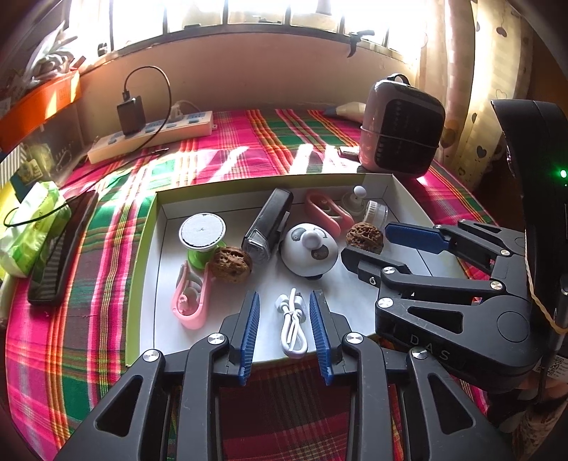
Could you estimate the x, y, z coordinates of the power strip relative to the camera? I'd like them in cm, and the axes are x right, y down, z forward.

(-14.6, -18.7, 29.9)

Where is the walnut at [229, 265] located with respect to the camera? Answer as x, y, z in cm, with axes x right, y down, z forward.

(-3.5, 1.6, 13.7)

